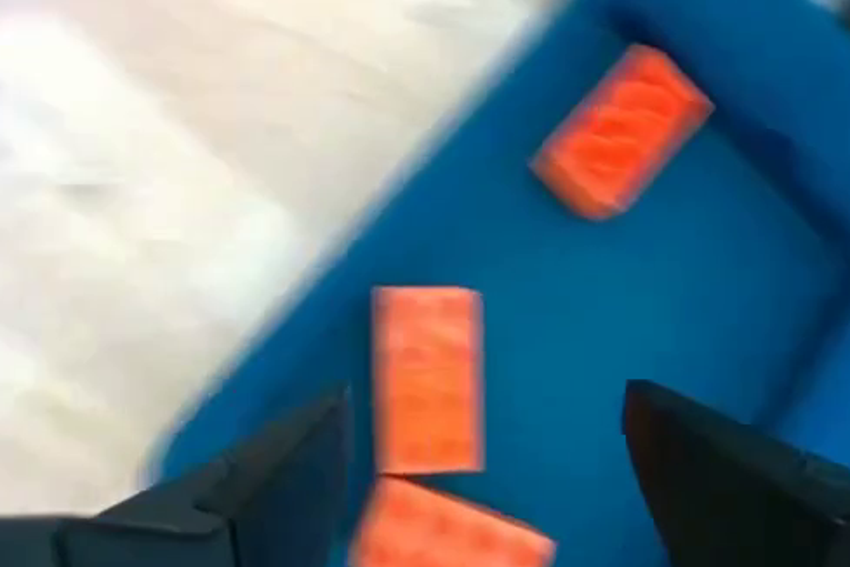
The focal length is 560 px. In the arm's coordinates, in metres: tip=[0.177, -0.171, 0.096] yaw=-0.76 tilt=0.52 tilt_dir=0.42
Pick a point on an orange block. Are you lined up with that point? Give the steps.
Orange block: at (437, 545)
Going straight down, the gripper lands at: (415, 387)
Error right in the picture: about 0.009 m
Error up in the picture: about -0.051 m
Picture right, in the arm's axes = (cos(yaw), sin(yaw)) = (cos(-0.76), sin(-0.76)) = (0.725, -0.689)
Picture up, in the arm's axes = (-sin(yaw), cos(yaw)) = (0.689, 0.725)
Move = error right * picture right + error up * picture up = 0.009 * (0.725, -0.689) + (-0.051) * (0.689, 0.725) = (-0.029, -0.043) m
Target = tip + move = (0.177, -0.171) + (-0.029, -0.043) = (0.148, -0.214) m
Length of the move = sqrt((-0.029)^2 + (-0.043)^2) = 0.052 m
Lined up (within 0.02 m)? 0.052 >= 0.02, so no
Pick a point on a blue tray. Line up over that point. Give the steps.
Blue tray: at (776, 293)
Going straight down, the gripper lands at: (415, 387)
Error right in the picture: about 0.165 m
Error up in the picture: about 0.040 m
Picture right, in the arm's axes = (cos(yaw), sin(yaw)) = (cos(-0.76), sin(-0.76)) = (0.725, -0.689)
Picture up, in the arm's axes = (-sin(yaw), cos(yaw)) = (0.689, 0.725)
Move = error right * picture right + error up * picture up = 0.165 * (0.725, -0.689) + 0.040 * (0.689, 0.725) = (0.147, -0.085) m
Target = tip + move = (0.177, -0.171) + (0.147, -0.085) = (0.324, -0.256) m
Length of the move = sqrt(0.147^2 + (-0.085)^2) = 0.170 m
Already lined up (within 0.02 m)? 0.170 >= 0.02, so no
